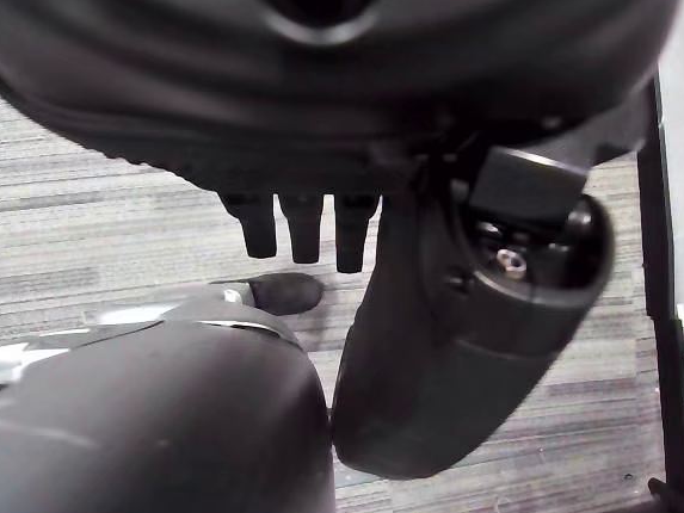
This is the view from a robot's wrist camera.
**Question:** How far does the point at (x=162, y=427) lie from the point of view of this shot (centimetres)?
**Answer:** 6.8 cm

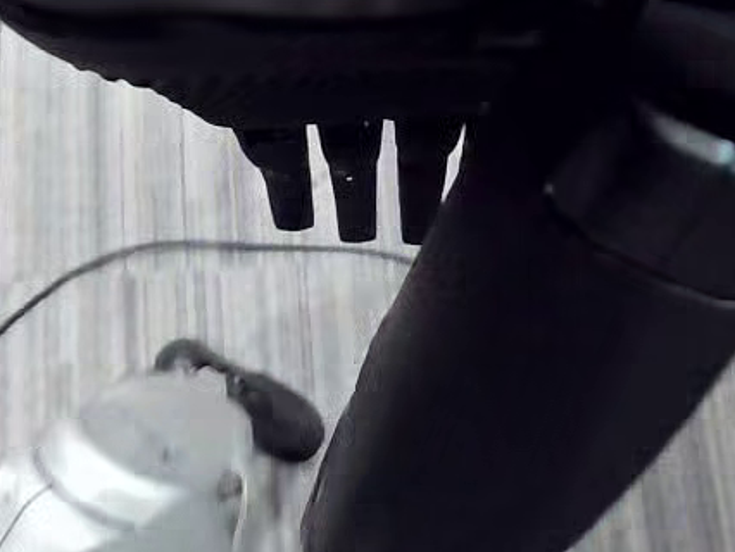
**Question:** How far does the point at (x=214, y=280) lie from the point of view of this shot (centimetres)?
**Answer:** 57.6 cm

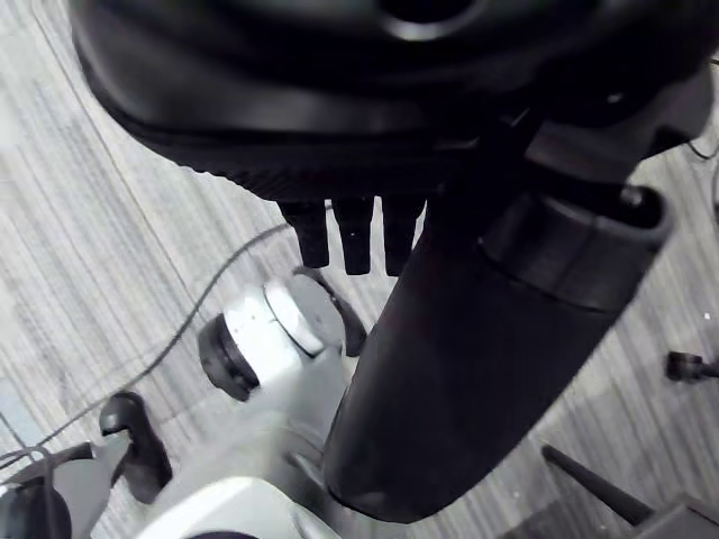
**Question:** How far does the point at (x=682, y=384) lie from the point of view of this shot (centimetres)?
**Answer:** 74.9 cm

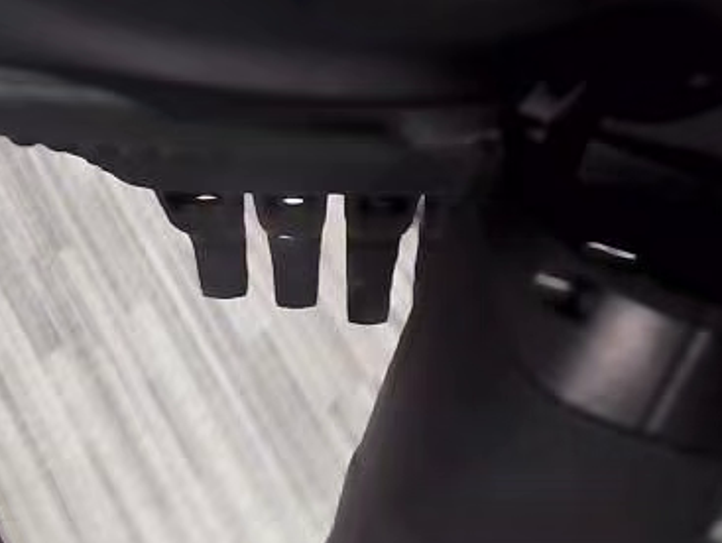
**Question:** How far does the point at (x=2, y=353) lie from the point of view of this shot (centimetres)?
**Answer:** 69.8 cm

